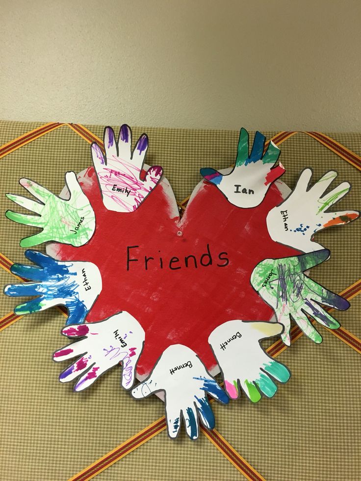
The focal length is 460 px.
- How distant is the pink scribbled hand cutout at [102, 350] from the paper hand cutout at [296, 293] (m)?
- 0.296 metres
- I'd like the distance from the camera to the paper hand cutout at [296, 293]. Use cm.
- 67.3 centimetres
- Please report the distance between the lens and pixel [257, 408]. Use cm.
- 66.9 centimetres
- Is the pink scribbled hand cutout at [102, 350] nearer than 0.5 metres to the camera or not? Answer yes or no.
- no
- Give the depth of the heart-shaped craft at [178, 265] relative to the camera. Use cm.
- 67.8 centimetres
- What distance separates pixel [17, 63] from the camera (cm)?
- 72.5 centimetres
